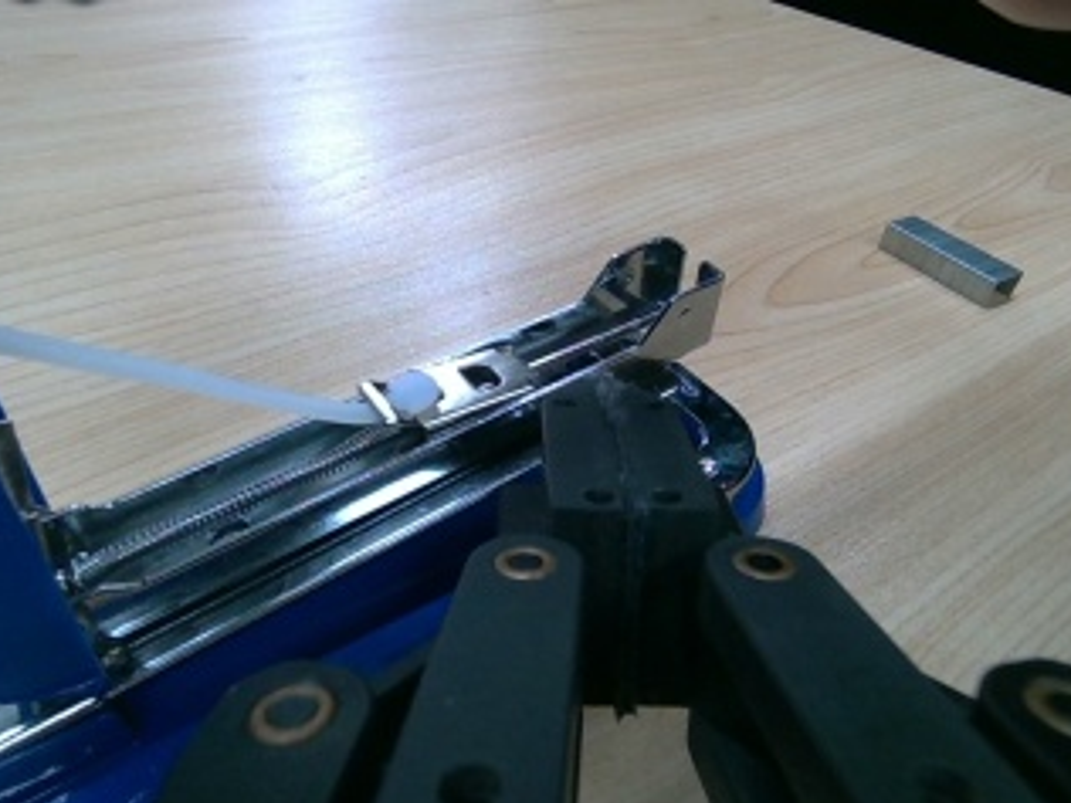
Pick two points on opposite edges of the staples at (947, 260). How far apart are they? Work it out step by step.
Actual span: about 3.7 cm
Edges: (886, 228), (1012, 294)
Apparent span = sqrt((1012 - 886)^2 + (294 - 228)^2) = 142 px
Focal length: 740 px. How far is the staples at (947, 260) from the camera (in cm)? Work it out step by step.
Depth = focal length * actual span / apparent span = 740 * 3.7 / 142 = 19.3 cm
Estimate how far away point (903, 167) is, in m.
0.264
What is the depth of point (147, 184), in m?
0.221
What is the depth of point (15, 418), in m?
0.144
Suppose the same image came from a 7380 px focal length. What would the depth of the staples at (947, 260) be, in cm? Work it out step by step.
Depth = focal length * actual span / apparent span = 7380 * 3.7 / 142 = 192.3 cm
